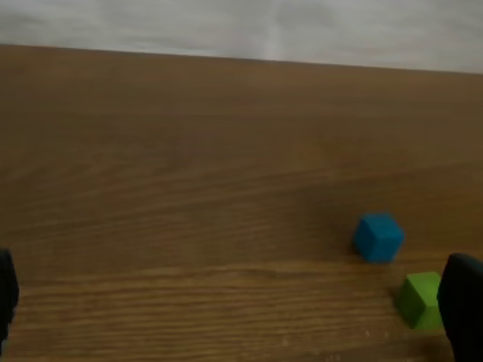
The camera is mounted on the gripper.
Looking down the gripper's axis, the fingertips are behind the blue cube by 20.1 centimeters.
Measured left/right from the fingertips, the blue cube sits 10.9 centimeters to the right.
